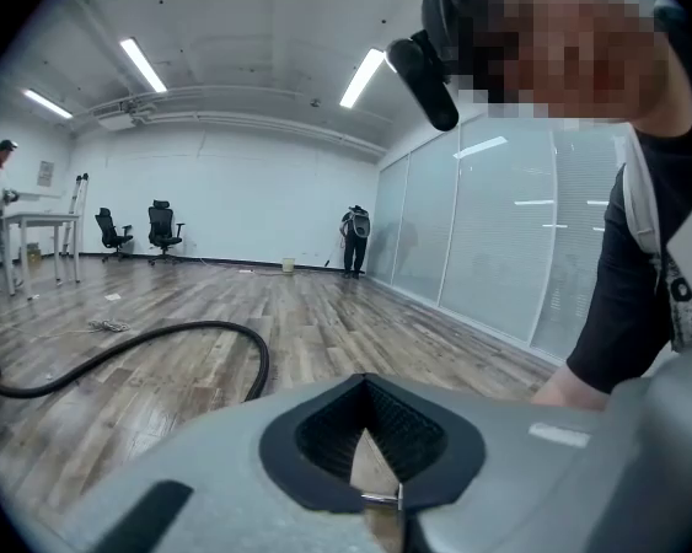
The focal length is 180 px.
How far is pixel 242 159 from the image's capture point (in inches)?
120.30

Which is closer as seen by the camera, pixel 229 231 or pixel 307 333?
pixel 307 333

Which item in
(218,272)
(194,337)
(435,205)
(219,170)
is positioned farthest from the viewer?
(219,170)

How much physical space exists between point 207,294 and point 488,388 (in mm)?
2152

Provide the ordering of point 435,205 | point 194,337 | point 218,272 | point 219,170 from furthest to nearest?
point 219,170, point 218,272, point 435,205, point 194,337

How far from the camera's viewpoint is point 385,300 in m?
2.182

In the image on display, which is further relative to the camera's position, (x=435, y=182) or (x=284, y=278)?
(x=284, y=278)

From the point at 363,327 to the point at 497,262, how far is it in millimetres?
1354

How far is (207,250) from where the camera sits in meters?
3.150

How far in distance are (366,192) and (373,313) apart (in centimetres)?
317.4

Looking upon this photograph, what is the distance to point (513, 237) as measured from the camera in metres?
1.252

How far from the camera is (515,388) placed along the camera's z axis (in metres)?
0.628

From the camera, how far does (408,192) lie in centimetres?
278.4

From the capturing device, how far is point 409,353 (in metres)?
0.996

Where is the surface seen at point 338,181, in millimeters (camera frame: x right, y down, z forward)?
(-171, -2000, 3704)

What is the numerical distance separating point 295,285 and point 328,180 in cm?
250.1

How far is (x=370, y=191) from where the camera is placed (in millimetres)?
3936

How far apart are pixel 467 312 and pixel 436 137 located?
241.7cm

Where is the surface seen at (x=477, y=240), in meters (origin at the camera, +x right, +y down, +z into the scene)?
(1.315, -0.382, 1.614)

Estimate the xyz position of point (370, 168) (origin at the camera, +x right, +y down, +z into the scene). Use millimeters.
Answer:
(523, -2426, 3868)

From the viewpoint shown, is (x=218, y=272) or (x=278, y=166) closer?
(x=218, y=272)

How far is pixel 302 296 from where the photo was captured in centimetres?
189.4

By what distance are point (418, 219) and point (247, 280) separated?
246.4 cm
